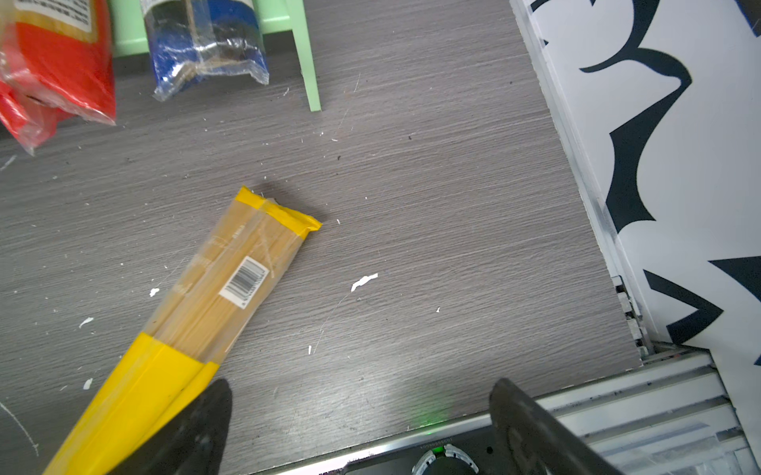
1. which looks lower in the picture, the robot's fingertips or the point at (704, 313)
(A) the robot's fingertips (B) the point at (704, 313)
(A) the robot's fingertips
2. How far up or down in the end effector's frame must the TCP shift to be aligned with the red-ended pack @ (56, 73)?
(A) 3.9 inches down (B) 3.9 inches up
(B) 3.9 inches up
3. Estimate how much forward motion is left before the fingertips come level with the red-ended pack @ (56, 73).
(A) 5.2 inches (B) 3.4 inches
(A) 5.2 inches
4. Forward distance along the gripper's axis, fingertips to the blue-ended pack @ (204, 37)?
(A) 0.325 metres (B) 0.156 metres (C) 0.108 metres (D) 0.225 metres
(B) 0.156 metres
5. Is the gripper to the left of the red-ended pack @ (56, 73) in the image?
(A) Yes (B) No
(B) No
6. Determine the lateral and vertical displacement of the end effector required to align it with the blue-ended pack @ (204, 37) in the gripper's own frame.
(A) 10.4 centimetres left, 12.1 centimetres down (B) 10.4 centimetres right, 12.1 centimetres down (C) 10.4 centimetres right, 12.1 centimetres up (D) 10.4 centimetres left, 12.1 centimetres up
(D) 10.4 centimetres left, 12.1 centimetres up
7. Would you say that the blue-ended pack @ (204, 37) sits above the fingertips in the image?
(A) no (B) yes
(B) yes
